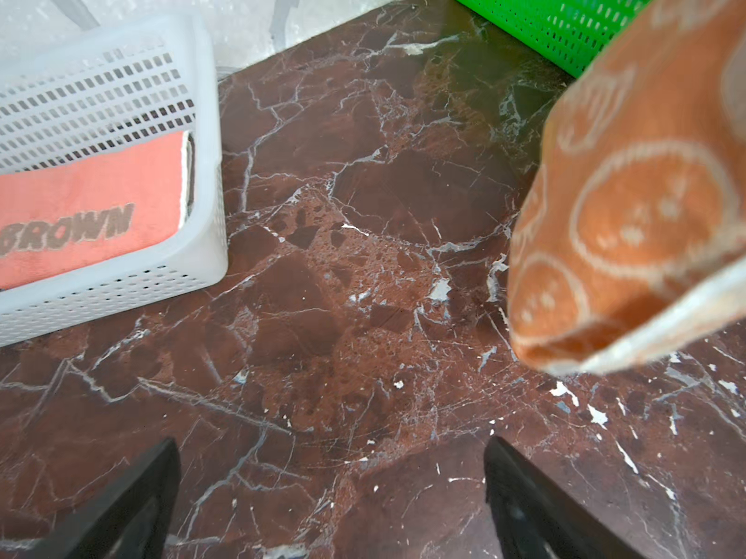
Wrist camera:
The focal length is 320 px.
Which half of the photo should I crop off to remove the part of the white basket near (117, 88), right or left? Answer in JSON. -> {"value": "left"}
Which border of the frame, left or right, lies nearest the salmon-pink towel near (30, 226)? Answer in JSON. -> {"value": "left"}
